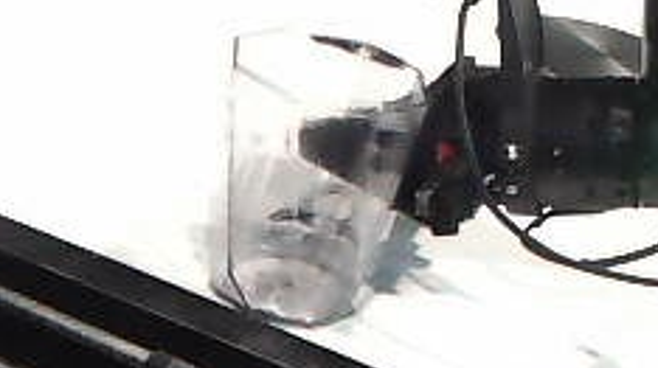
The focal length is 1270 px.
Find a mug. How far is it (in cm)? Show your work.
Location: (310, 172)
Edge pixels: (294, 324), (335, 34)
Apparent size = sqrt((335 - 294)**2 + (324 - 34)**2) = 293 px
Real size ~ 12.1 cm
Depth = focal length * real size / apparent size = 1270 * 12.1 / 293 = 52.4 cm
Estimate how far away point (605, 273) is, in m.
0.590
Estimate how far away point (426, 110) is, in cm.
51.0
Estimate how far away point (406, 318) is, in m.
0.546
